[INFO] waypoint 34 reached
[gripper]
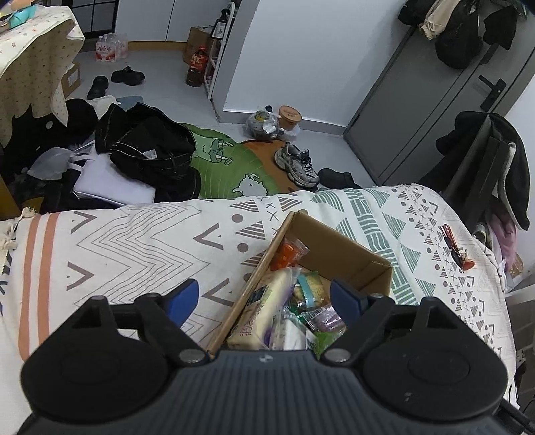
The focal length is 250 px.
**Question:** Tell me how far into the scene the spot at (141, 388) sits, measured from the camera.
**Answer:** 43 millimetres

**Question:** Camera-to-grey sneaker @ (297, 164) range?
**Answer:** 1106 millimetres

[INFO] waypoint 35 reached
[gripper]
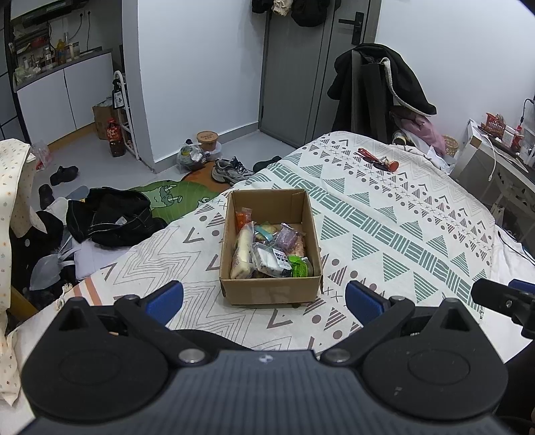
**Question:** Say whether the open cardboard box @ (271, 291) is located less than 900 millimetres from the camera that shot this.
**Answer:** Yes

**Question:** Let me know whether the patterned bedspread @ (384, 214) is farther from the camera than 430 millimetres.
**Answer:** Yes

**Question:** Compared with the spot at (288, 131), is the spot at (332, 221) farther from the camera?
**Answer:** No

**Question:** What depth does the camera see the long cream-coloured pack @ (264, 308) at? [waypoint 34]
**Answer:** 253 millimetres

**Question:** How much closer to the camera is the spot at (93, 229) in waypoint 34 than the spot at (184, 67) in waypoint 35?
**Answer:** 862 millimetres

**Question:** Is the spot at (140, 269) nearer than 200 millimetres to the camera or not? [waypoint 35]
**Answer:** No

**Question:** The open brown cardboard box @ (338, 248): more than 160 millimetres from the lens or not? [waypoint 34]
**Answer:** Yes

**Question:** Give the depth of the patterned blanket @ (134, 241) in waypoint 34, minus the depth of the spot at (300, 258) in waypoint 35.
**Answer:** -131 millimetres

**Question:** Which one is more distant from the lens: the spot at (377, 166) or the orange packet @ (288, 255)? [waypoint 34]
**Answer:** The spot at (377, 166)

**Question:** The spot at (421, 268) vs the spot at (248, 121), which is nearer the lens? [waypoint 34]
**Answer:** The spot at (421, 268)

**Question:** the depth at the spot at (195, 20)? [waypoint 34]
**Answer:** 1534 millimetres

